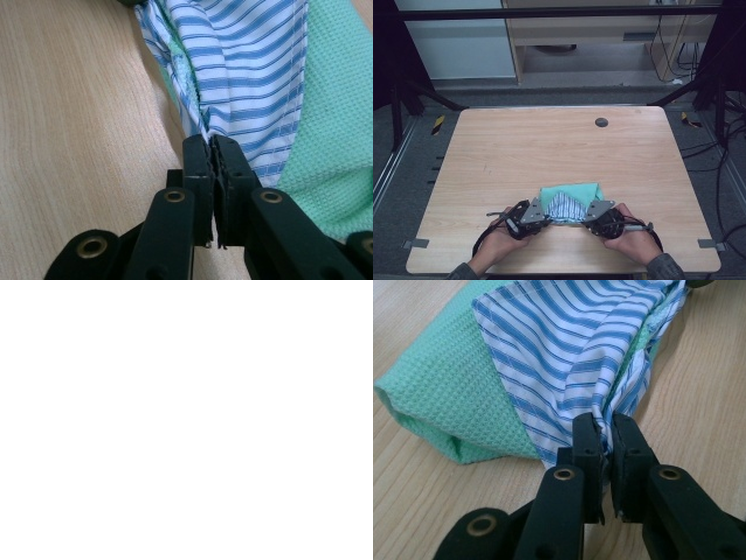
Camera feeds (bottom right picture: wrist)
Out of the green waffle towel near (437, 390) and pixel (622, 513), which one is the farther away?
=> I think the green waffle towel near (437, 390).
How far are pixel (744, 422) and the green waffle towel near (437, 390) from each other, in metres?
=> Looks like 0.137 metres.
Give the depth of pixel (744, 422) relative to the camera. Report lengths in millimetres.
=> That's 109 millimetres.
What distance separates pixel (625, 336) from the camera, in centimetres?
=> Pixel (625, 336) sits about 10.7 centimetres away.
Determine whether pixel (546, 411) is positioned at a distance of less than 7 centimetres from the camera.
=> no
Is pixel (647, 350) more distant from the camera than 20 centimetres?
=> no
